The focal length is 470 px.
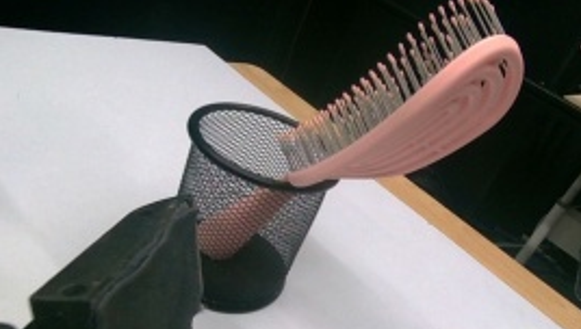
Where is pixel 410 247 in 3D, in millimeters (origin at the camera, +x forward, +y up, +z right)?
(410, -75, 108)

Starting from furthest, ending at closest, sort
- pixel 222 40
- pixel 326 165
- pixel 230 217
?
pixel 222 40 > pixel 230 217 > pixel 326 165

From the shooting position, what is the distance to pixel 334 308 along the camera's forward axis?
31.6 centimetres

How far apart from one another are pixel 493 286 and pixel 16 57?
18.74 inches

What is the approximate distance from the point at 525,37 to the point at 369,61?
567 mm

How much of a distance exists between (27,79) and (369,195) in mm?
321

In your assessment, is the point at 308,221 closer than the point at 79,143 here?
Yes

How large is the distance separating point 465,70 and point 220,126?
169 mm

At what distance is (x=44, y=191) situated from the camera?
324 millimetres

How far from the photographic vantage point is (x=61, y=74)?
0.463m

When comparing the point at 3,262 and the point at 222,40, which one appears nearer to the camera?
the point at 3,262

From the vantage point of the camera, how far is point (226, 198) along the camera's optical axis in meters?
0.249

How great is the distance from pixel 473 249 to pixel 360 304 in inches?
8.41

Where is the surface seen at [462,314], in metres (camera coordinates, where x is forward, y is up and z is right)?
(0.354, -0.119, 0.136)

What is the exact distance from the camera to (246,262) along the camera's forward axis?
27.3cm

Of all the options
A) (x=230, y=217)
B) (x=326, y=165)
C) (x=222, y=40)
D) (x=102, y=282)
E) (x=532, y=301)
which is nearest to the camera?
(x=102, y=282)

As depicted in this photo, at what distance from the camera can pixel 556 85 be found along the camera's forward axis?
1.395 m

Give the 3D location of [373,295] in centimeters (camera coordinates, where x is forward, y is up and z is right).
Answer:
(33.9, -9.7, 6.2)

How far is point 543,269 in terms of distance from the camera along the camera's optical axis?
1.830m

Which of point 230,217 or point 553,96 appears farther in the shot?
point 553,96

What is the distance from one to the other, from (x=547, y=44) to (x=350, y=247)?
143.3cm

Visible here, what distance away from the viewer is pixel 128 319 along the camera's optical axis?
2.70 inches

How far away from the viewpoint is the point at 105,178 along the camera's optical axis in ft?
1.162
